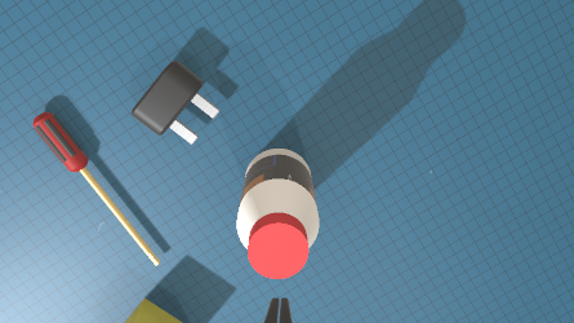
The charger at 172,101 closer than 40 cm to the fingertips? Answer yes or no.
Yes
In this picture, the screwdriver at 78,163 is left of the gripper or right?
I'm going with left.
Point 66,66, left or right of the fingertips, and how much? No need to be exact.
Maybe 14 cm to the left.
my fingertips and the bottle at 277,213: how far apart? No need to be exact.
Close to 8 cm.
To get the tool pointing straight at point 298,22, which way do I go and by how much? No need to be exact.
Roughly 0 cm to the right and 9 cm up.
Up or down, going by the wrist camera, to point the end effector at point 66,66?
Go up.
